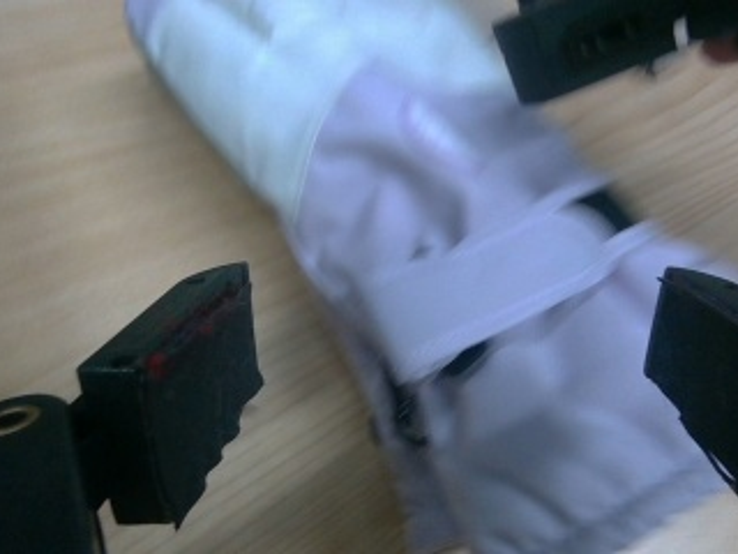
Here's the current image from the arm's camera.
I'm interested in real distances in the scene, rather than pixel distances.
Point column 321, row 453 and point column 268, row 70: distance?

approx 12.3 cm

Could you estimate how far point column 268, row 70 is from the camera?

15.9 cm, roughly.

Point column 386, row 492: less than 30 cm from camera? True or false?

true

